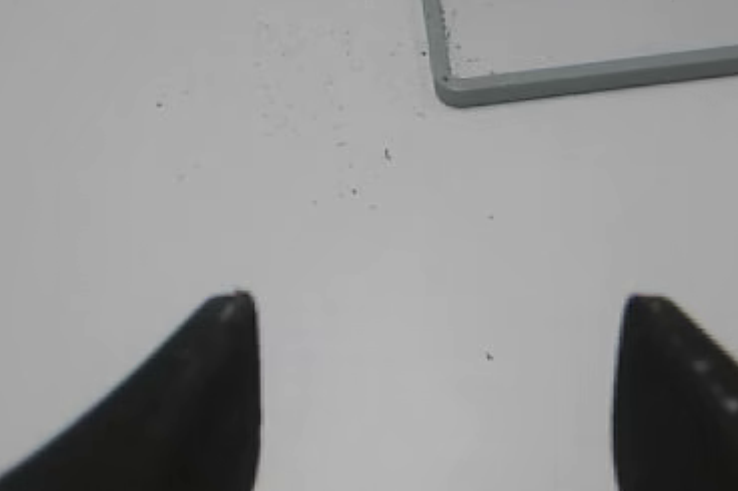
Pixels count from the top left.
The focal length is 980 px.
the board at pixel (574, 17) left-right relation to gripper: right
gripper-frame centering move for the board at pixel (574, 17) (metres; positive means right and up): (0.067, -0.046)
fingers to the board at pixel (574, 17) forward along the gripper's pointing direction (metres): 0.326
